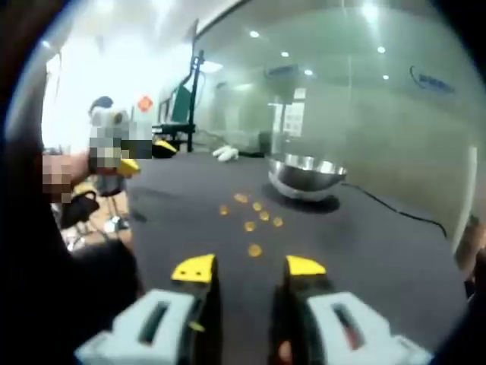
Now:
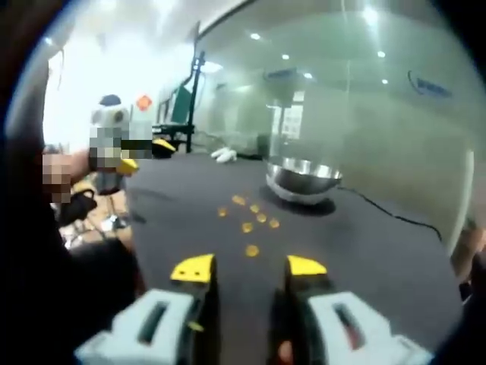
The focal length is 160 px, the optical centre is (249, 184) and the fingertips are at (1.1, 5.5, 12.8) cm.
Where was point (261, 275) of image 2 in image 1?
[264, 274]
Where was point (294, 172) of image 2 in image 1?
[297, 169]
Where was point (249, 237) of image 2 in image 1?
[251, 235]
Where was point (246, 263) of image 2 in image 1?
[249, 263]
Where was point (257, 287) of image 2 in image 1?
[260, 287]
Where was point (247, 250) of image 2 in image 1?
[249, 250]
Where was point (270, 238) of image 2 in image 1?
[273, 237]
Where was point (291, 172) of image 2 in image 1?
[294, 168]
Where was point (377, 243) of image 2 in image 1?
[382, 240]
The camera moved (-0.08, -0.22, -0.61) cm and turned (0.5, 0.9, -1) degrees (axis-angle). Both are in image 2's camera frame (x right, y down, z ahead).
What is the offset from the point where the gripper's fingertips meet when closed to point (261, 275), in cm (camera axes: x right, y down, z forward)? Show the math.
Match in image 1: (264, 274)
Lens distortion: too large to triangulate
Depth ~ 16.4 cm
Right of the camera ~ 1.3 cm
Down from the camera ~ 10.7 cm
From the fingertips = (right, down, depth) - fingertips = (1.3, 10.7, 16.4) - (1.1, 5.5, 12.8) = (0.2, 5.2, 3.6) cm
Would the fingertips close on that exact spot? no
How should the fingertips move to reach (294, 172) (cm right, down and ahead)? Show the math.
Match in image 1: (297, 169)
Lens distortion: small
Without the rotation = (297, 169) rotated by (-0.5, -0.9, 1) degrees = (294, 171)
Parallax in y = 171 - 172 = -1 px, too small to triangulate
Depth ~ 29.5 cm
Right of the camera ~ 8.4 cm
Down from the camera ~ -2.1 cm
From the fingertips = (right, down, depth) - fingertips = (8.4, -2.1, 29.5) - (1.1, 5.5, 12.8) = (7.3, -7.6, 16.7) cm
Would the fingertips close on that exact spot? no
